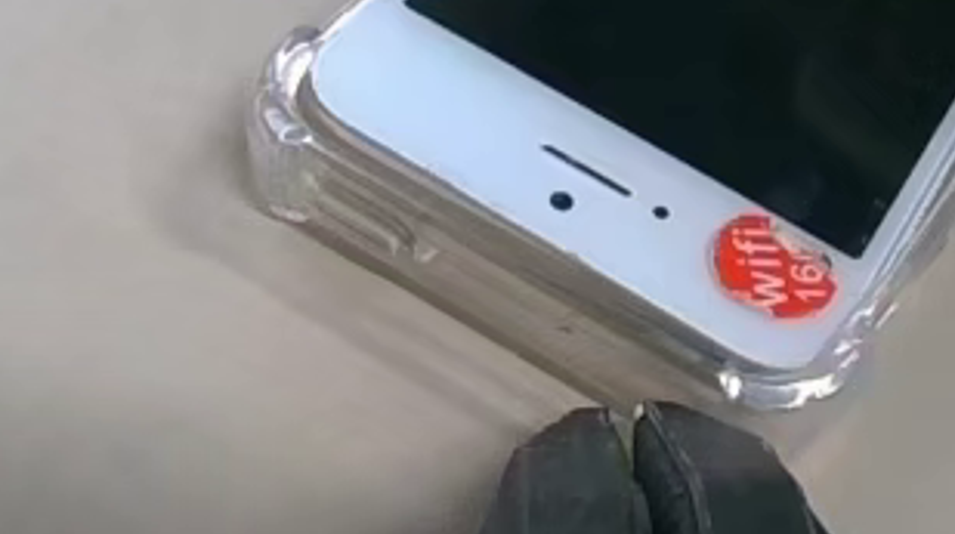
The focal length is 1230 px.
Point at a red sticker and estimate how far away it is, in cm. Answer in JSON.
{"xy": [774, 273], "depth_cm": 10.7}
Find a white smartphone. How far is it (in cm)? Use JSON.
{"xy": [706, 50], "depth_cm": 12.0}
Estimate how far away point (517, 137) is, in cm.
11.0
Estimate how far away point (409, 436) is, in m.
0.107
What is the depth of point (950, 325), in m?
0.122
